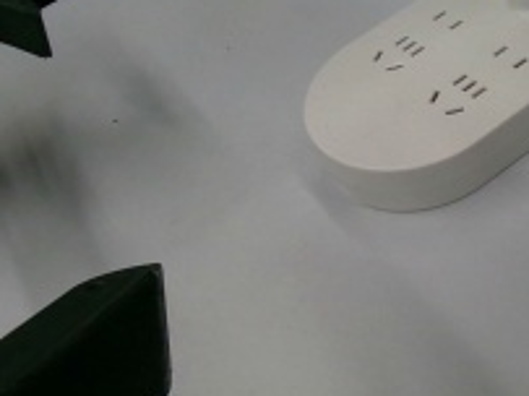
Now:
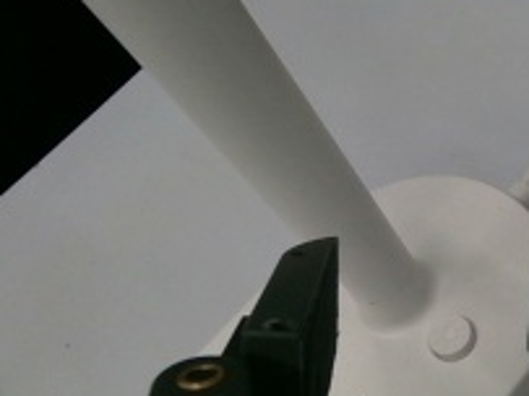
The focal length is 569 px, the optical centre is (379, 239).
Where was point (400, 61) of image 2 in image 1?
out of view
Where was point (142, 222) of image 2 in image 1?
out of view
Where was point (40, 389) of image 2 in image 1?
[207, 74]
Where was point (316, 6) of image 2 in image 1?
out of view
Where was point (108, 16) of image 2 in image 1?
out of view
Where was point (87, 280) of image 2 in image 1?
[242, 11]
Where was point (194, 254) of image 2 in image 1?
out of view
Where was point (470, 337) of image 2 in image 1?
out of view
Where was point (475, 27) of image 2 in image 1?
out of view
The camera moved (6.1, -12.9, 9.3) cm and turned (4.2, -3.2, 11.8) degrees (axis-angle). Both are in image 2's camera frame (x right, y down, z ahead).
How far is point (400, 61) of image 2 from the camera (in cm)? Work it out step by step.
Match in image 1: out of view, so can't triangulate
Depth: about 30.1 cm
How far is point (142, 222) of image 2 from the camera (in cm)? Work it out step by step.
Match in image 1: out of view, so can't triangulate
Depth: about 31.7 cm
